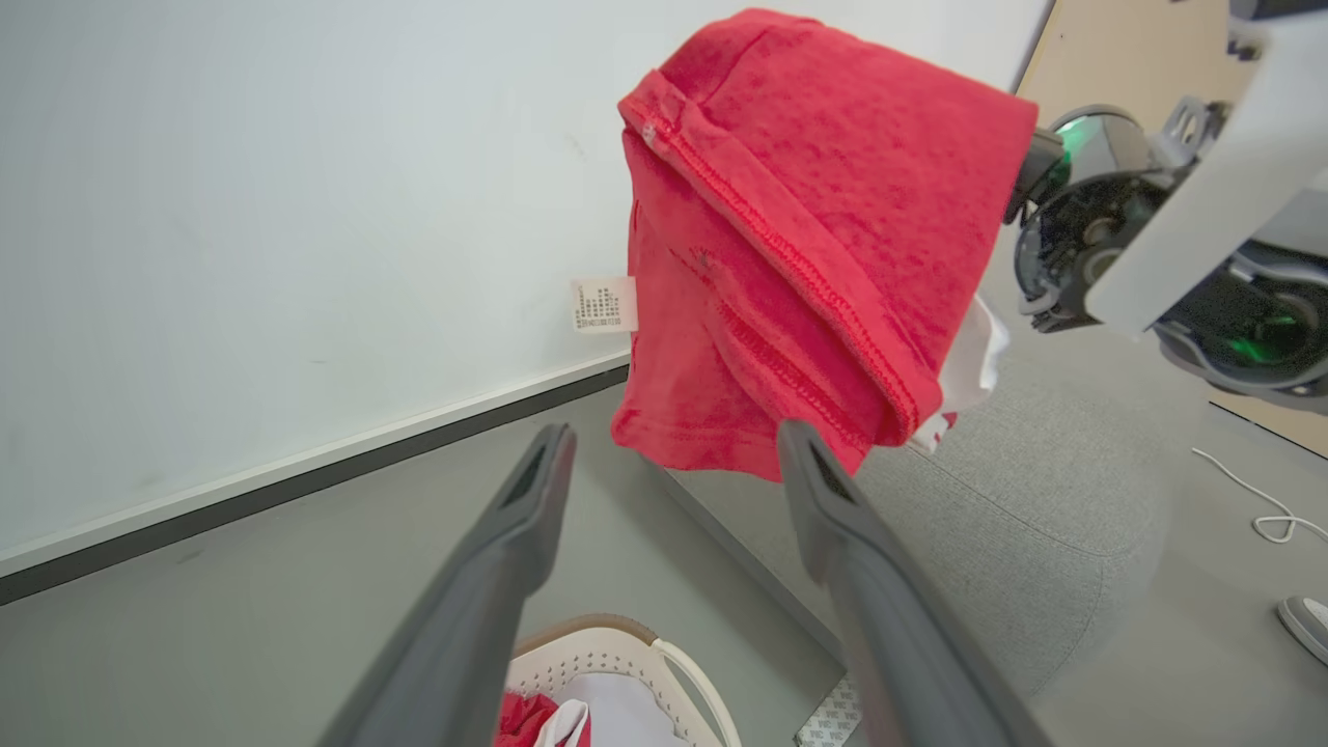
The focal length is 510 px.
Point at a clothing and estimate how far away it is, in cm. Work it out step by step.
Position in the image: (827, 157)
Edges: (710, 468), (852, 37)
Size in the image = √((852 − 710)² + (468 − 37)²) = 454 px
Actual size ≈ 15.9 cm
Depth = focal length × actual size / size in the image = 510 × 15.9 / 454 = 17.9 cm
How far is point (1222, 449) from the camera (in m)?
1.045
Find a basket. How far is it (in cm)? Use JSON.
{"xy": [610, 644], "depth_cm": 46.6}
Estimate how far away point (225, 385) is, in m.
0.552
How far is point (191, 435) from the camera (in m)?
0.554
